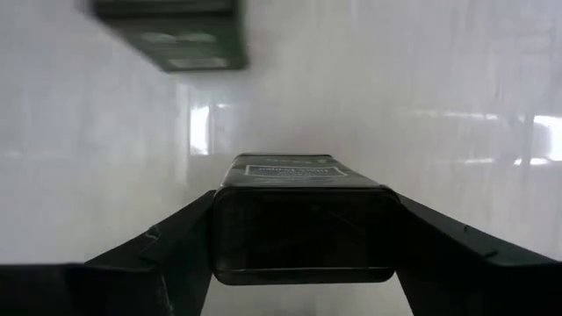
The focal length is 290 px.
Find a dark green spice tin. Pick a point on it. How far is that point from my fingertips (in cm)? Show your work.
Where the fingertips would meet: at (306, 206), depth ≈ 10.9 cm
Dark green spice tin: at (303, 224), depth ≈ 8.5 cm
Forward = object depth − fingertip depth = 8.5 − 10.9 = -2.4 cm
Right of the fingertips ≈ -0.3 cm
Down from the fingertips ≈ 0.1 cm
Distance = √(forward² + right² + down²) = √((-2.4)² + (-0.3)² + 0.1²) = 2.4 cm
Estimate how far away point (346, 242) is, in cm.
8.7
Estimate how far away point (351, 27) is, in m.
0.190
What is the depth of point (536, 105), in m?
0.203
